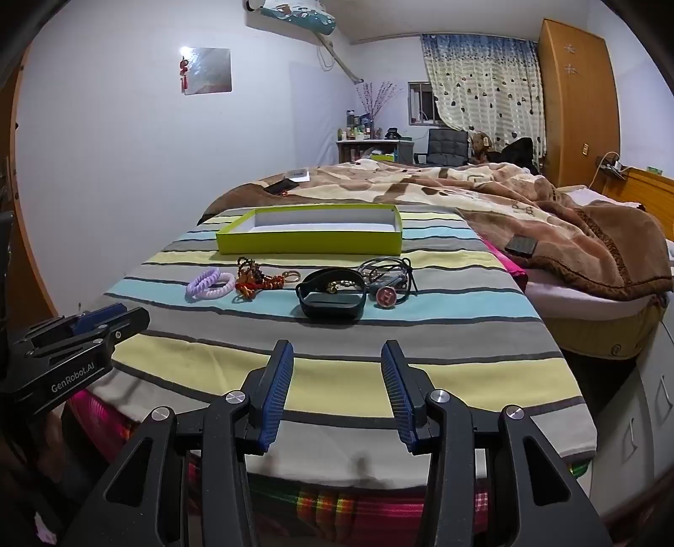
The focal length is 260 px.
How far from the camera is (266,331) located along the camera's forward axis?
8.64 inches

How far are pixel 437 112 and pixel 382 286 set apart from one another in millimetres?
2861

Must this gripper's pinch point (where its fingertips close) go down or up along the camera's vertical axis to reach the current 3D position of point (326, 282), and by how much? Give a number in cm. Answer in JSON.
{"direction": "up", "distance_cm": 3.7}

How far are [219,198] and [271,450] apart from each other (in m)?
1.080

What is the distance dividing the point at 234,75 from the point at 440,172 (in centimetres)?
161.7

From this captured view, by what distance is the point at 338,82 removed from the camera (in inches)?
88.95

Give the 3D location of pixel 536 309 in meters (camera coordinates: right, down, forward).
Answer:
(0.454, 0.062, 0.452)

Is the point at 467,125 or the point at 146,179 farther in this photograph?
the point at 467,125

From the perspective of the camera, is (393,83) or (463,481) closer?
(463,481)

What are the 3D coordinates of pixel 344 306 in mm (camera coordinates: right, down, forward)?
(8, 21, 223)

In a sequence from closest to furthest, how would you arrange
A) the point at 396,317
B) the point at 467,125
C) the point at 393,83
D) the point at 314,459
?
1. the point at 314,459
2. the point at 396,317
3. the point at 467,125
4. the point at 393,83

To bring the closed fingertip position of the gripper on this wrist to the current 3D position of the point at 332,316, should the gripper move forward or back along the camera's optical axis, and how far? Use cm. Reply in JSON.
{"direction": "forward", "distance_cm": 9.9}

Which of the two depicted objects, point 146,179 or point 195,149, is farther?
point 195,149

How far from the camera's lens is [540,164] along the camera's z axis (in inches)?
67.29

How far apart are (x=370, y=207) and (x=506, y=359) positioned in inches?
14.09

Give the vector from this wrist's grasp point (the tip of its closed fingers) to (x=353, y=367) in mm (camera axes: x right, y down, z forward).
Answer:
(11, 24, 46)

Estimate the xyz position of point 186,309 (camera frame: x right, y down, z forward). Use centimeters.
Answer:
(-16.5, 3.0, 25.4)

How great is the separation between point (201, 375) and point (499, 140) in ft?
9.490

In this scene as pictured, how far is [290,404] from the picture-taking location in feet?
0.497

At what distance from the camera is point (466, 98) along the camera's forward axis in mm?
1890

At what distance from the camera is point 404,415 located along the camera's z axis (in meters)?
0.077

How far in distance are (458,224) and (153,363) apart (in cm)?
50.3

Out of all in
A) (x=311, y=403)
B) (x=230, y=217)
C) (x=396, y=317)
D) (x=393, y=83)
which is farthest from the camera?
(x=393, y=83)

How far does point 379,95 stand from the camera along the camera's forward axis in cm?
240.1

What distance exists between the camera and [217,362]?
0.598ft

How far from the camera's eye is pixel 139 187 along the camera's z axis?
114.2 centimetres

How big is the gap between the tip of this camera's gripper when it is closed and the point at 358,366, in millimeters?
55
